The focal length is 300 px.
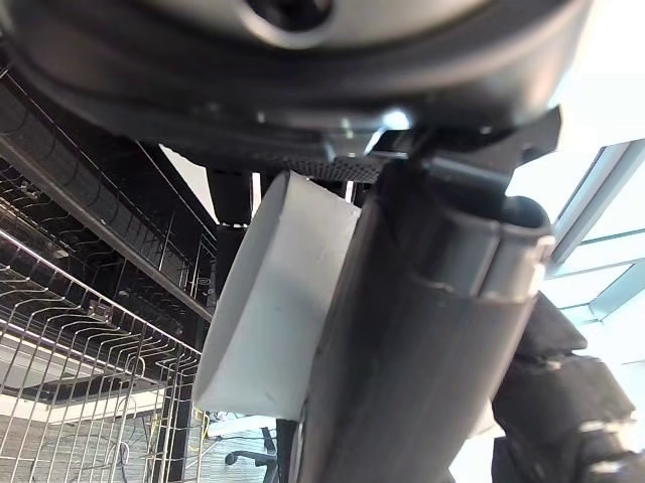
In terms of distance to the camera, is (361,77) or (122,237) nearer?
(361,77)

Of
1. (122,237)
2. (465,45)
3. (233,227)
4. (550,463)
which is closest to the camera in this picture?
(465,45)

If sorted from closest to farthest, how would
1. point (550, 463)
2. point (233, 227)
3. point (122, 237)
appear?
1. point (550, 463)
2. point (233, 227)
3. point (122, 237)

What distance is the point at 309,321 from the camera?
8.1 cm

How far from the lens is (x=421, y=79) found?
45mm

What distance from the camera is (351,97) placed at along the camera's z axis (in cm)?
4.7

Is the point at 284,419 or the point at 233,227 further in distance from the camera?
the point at 233,227

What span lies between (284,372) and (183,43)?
0.240 feet

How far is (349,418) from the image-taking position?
2.38 inches

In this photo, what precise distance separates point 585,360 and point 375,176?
7.3 cm

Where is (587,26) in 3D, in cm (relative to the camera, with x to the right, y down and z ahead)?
(3.5, -3.1, 4.1)

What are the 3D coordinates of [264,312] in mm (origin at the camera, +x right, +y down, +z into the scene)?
(-18, 16, 79)

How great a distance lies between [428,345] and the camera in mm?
52

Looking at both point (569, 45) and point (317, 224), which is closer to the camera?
point (569, 45)

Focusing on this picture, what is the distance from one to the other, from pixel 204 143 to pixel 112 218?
301 mm

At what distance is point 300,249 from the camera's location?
3.18 inches

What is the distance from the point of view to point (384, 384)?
5.6cm

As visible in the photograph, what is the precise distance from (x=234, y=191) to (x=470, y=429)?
0.108 m

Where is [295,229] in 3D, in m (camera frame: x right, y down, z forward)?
(-0.010, -0.006, 0.081)

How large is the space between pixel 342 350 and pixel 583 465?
6.2 cm

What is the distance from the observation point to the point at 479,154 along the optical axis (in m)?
0.052

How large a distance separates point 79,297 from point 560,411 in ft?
1.582

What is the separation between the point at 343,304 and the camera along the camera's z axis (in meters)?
0.062
